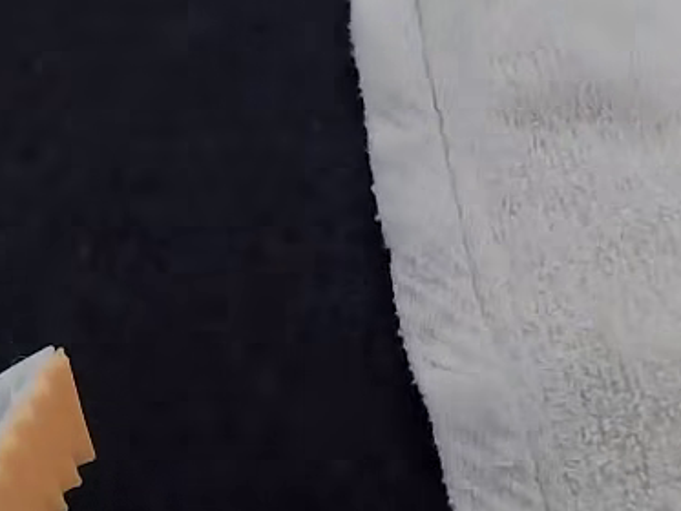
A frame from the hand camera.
- camera depth of the surface at (77, 24): 192mm
- depth reading for the surface at (198, 156): 179mm
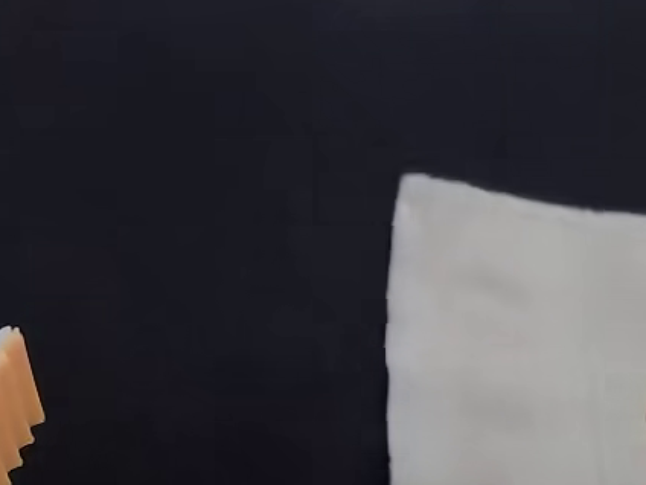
- camera depth of the surface at (354, 298): 339mm
- depth reading for the surface at (246, 110): 395mm
